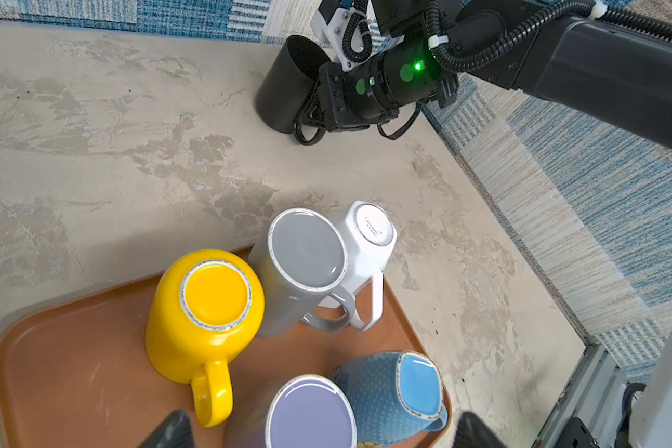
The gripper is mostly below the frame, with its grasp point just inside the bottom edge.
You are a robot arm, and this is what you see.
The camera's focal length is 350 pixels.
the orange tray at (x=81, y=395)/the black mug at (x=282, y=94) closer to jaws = The orange tray.
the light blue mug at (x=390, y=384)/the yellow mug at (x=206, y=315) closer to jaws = The yellow mug.
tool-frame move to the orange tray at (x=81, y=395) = 0.187 m to the left, 0.140 m down, 0.130 m forward.
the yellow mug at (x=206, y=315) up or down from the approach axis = Down.
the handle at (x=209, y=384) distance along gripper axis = 0.115 m.
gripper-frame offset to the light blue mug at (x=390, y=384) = 0.054 m to the right, 0.147 m down, 0.143 m forward.
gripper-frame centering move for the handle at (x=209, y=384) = 0.080 m to the left, 0.112 m down.
